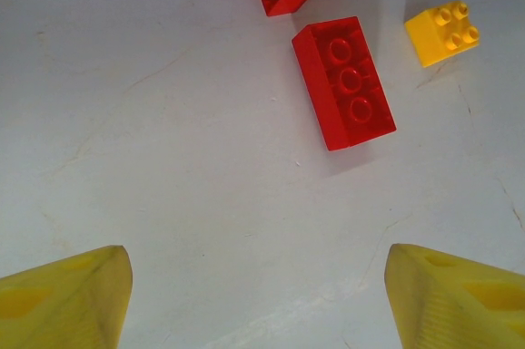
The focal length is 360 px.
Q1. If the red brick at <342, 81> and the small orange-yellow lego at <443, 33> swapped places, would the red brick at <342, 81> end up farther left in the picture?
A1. no

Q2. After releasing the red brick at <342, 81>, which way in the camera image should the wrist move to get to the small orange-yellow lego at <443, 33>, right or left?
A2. right

